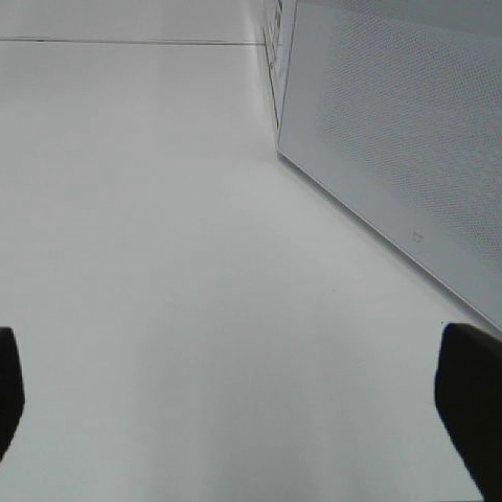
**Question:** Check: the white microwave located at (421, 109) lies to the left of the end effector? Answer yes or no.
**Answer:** No.

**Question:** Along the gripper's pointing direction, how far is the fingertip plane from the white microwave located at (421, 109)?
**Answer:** 10 inches.

